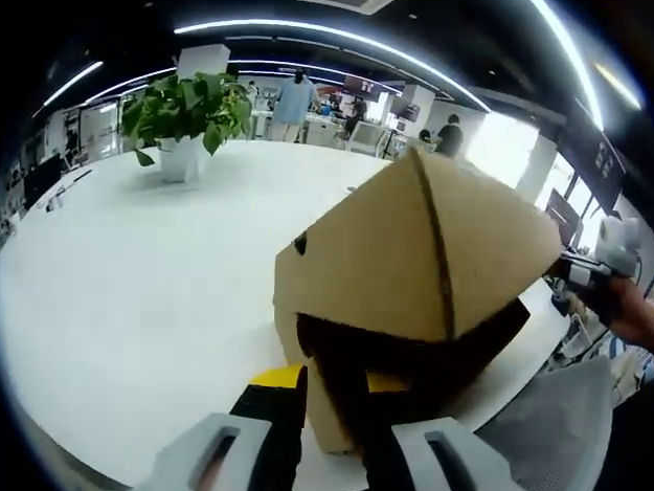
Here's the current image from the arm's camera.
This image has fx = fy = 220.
depth of the surface at (268, 365)
=> About 0.6 feet.
The surface at (498, 137) from the surface at (370, 123), distance?
=> I'd say 10.7 feet.
Are the camera and the surface at (428, 119) separated by more than 30 feet? Reply YES or NO.
=> NO
Estimate the camera's range to the surface at (370, 123).
=> Maybe 7.8 feet.
